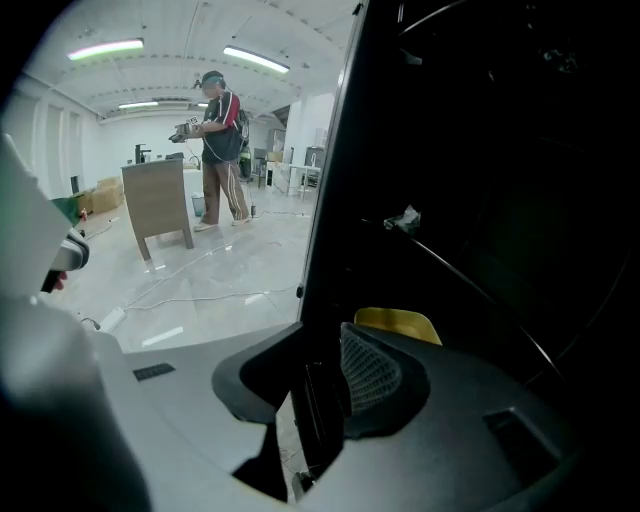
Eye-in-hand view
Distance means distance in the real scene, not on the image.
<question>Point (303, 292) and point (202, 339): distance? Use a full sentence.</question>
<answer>Measured point to point, point (303, 292) and point (202, 339) are 733 mm apart.</answer>
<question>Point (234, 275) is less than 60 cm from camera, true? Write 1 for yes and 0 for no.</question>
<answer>0</answer>
